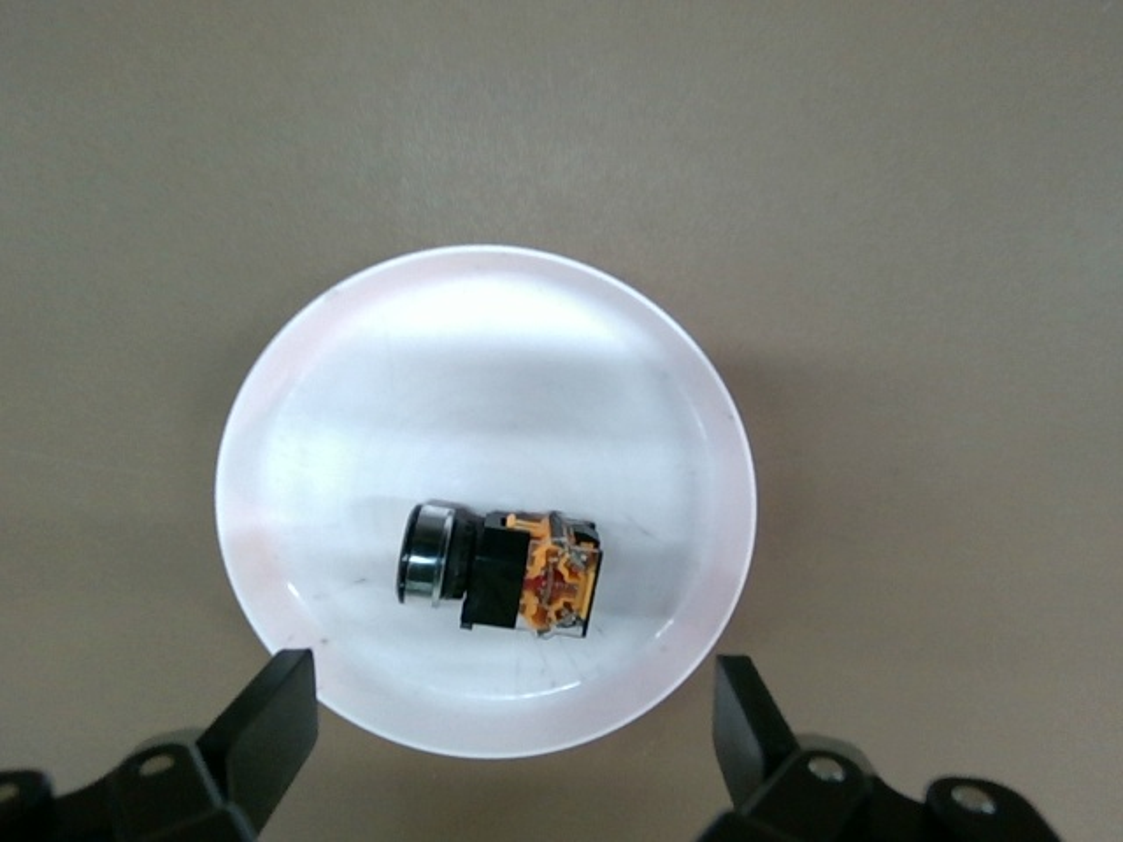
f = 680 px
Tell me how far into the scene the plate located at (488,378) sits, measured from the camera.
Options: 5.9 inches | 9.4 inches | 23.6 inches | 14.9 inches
9.4 inches
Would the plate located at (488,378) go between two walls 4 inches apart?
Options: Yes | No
No
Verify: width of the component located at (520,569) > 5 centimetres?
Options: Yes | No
No
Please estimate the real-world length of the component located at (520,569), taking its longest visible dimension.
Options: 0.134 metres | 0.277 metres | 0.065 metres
0.065 metres
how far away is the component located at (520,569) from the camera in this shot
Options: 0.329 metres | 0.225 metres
0.225 metres
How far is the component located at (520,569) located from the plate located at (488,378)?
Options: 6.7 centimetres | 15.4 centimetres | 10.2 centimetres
6.7 centimetres
